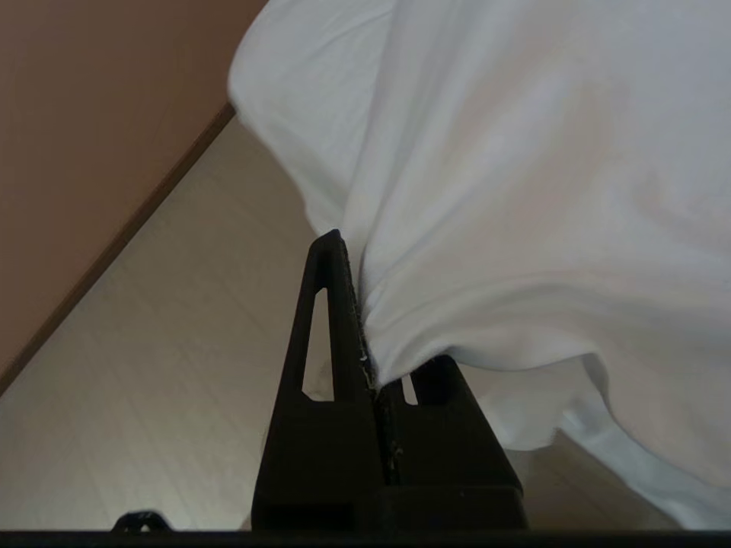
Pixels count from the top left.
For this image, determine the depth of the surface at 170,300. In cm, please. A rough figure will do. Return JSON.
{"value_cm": 136}
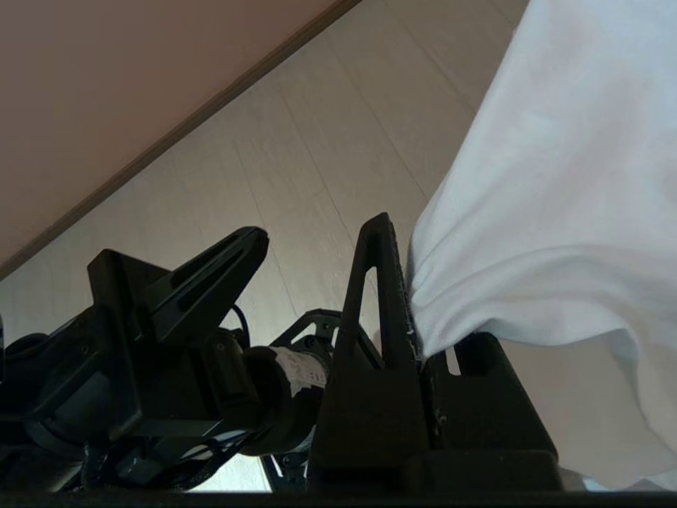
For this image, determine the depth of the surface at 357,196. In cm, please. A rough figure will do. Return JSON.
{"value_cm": 113}
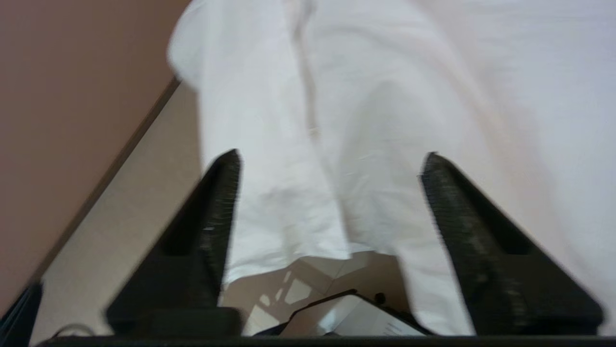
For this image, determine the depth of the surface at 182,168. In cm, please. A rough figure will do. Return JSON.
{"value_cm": 137}
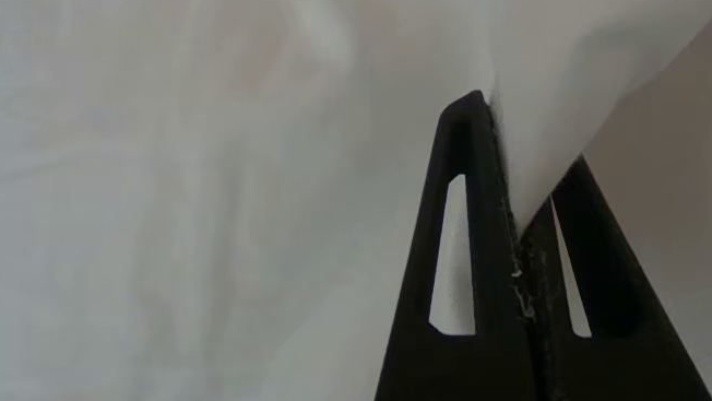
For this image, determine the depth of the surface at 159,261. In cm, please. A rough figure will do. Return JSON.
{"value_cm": 18}
